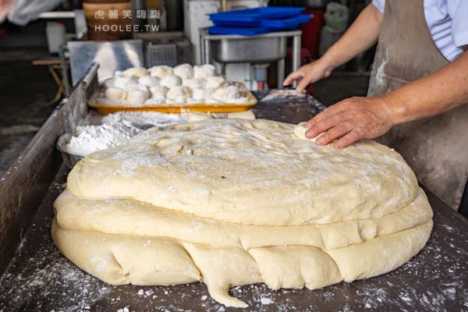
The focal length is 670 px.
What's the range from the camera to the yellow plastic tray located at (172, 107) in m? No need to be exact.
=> 2.1
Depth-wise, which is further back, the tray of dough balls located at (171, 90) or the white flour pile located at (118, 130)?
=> tray of dough balls
